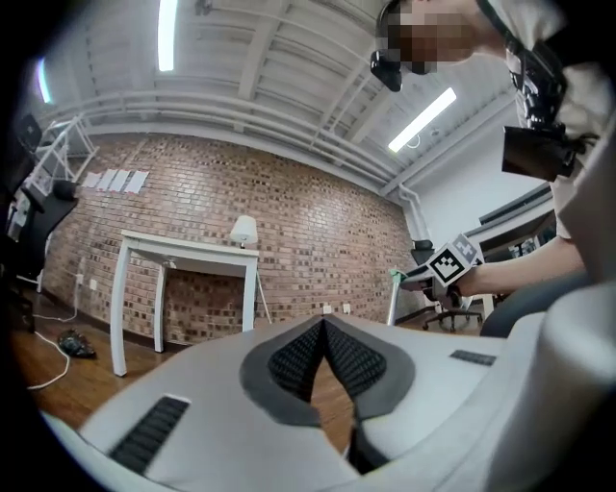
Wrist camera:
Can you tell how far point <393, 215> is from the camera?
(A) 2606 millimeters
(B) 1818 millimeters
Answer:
A
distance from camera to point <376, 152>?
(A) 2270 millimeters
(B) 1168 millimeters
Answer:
A
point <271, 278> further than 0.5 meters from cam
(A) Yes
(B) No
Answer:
A
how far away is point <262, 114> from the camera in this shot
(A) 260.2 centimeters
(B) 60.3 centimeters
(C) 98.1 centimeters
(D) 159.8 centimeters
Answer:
D
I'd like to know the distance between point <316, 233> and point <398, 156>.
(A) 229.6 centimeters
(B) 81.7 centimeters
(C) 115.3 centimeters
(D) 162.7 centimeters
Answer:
A
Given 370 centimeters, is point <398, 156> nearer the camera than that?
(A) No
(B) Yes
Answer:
B
